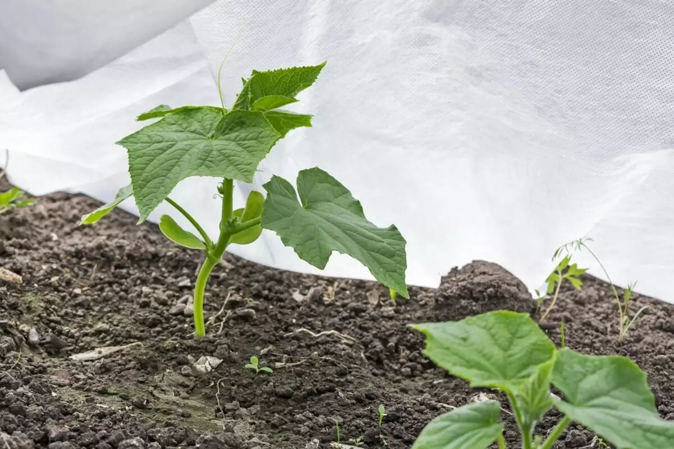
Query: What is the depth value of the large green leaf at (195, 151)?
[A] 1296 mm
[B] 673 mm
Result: [B]
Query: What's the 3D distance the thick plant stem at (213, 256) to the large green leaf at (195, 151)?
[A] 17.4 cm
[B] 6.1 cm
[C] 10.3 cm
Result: [C]
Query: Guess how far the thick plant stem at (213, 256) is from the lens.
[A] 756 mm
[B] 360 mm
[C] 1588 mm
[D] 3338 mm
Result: [A]
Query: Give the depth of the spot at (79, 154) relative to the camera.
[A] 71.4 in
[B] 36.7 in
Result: [B]
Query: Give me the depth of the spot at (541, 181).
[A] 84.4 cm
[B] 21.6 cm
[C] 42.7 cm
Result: [A]
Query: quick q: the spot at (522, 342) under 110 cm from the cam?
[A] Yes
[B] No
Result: [A]
